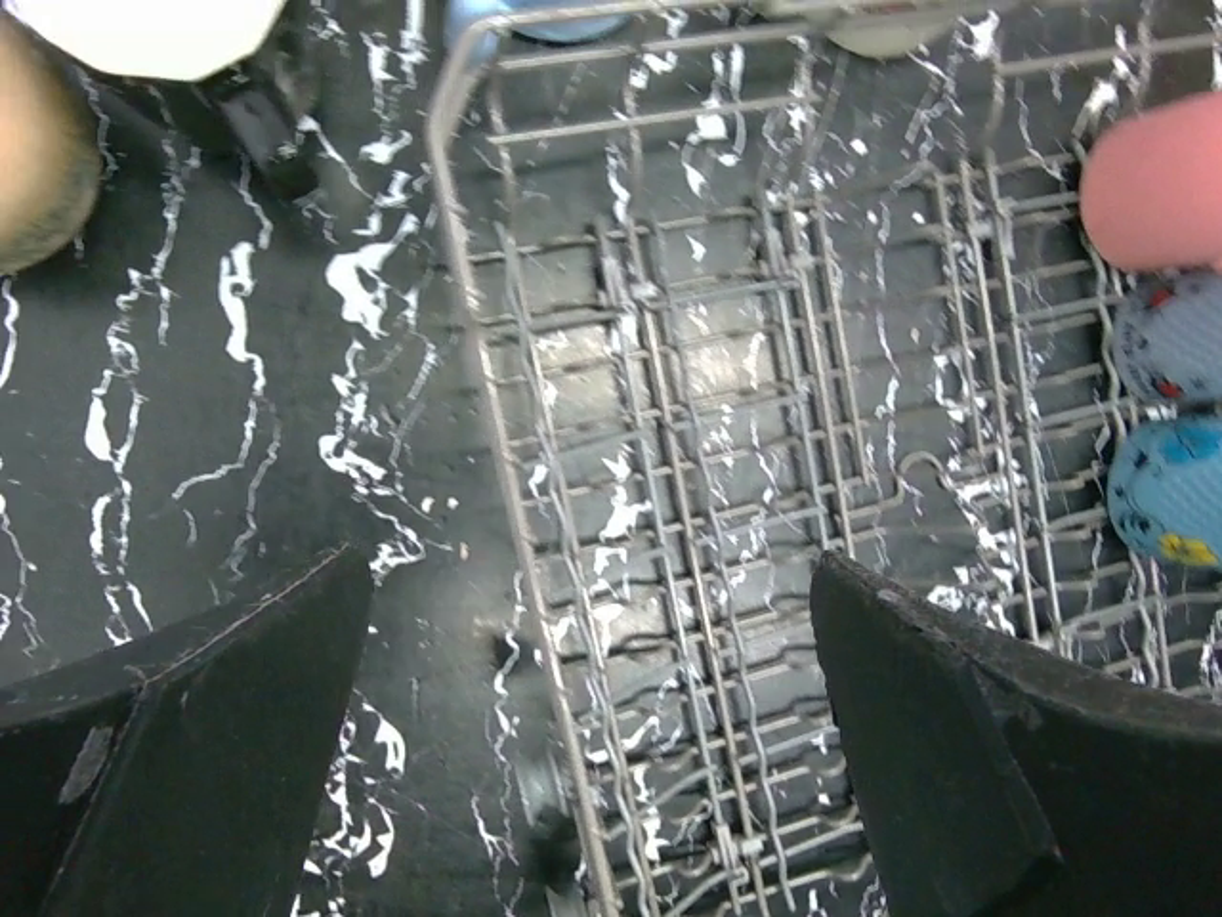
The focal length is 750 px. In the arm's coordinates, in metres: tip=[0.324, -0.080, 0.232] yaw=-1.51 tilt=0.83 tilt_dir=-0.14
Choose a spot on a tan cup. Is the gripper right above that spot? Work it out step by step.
Tan cup: at (48, 148)
Where the gripper would land: (504, 479)
Offset right in the image ≈ -0.161 m
Offset up in the image ≈ 0.122 m
Image right, in the arm's axes = (cos(yaw), sin(yaw)) = (cos(-1.51), sin(-1.51)) = (0.061, -0.998)
Image up, in the arm's axes = (-sin(yaw), cos(yaw)) = (0.998, 0.061)
Move = offset right · image right + offset up · image up = -0.161 · (0.061, -0.998) + 0.122 · (0.998, 0.061) = (0.112, 0.168) m
Target = tip + move = (0.324, -0.080) + (0.112, 0.168) = (0.436, 0.088) m
Distance to move = √(0.112² + 0.168²) = 0.202 m
Lined up (within 0.02 m)? 0.202 ≥ 0.02, so no
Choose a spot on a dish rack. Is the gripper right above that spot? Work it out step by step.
Dish rack: at (787, 300)
Where the gripper would land: (504, 479)
Offset right in the image ≈ 0.144 m
Offset up in the image ≈ 0.088 m
Image right, in the arm's axes = (cos(yaw), sin(yaw)) = (cos(-1.51), sin(-1.51)) = (0.061, -0.998)
Image up, in the arm's axes = (-sin(yaw), cos(yaw)) = (0.998, 0.061)
Move = offset right · image right + offset up · image up = 0.144 · (0.061, -0.998) + 0.088 · (0.998, 0.061) = (0.097, -0.138) m
Target = tip + move = (0.324, -0.080) + (0.097, -0.138) = (0.421, -0.218) m
Distance to move = √(0.097² + (-0.138)²) = 0.169 m
Lined up (within 0.02 m)? 0.169 ≥ 0.02, so no
